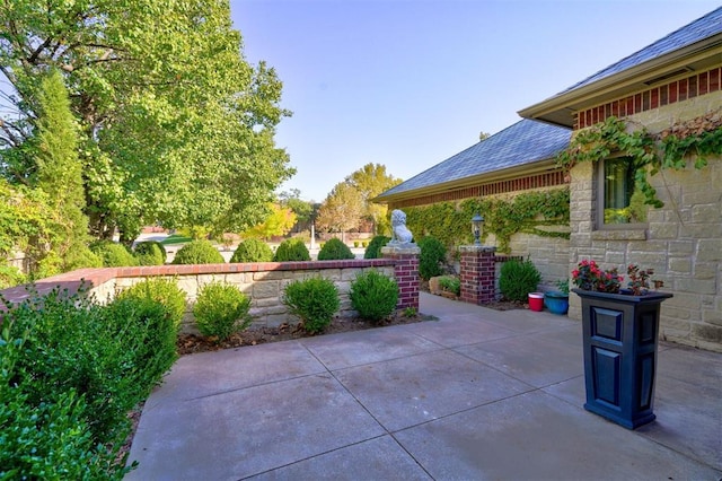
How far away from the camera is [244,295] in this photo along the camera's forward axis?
4621mm

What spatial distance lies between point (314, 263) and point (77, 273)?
9.27ft

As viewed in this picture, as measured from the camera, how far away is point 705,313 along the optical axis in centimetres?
425

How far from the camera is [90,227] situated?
862cm

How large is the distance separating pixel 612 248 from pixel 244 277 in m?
5.51

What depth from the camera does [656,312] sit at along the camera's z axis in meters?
2.55

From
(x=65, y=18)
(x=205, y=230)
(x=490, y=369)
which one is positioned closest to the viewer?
(x=490, y=369)

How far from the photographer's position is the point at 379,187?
37.3m

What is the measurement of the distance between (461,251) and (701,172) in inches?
152

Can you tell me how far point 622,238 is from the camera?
507 cm

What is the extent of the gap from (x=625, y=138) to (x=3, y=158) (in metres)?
10.8

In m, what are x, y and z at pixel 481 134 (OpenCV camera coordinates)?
(10.08, -8.85, 28.72)

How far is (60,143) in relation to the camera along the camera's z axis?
648 cm

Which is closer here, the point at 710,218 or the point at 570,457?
the point at 570,457

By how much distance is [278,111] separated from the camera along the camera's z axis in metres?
14.4

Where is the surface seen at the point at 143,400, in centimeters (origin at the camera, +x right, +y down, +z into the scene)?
(-175, 129, 276)

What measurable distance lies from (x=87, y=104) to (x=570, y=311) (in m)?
11.1

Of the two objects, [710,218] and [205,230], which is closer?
[710,218]

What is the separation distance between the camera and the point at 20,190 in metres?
6.21

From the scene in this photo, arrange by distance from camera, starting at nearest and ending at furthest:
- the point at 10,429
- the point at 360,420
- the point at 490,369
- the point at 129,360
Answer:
the point at 10,429, the point at 129,360, the point at 360,420, the point at 490,369

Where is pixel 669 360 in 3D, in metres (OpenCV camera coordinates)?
(3.48, 1.36, 3.86)

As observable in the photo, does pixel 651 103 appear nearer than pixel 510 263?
Yes

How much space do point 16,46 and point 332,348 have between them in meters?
8.44
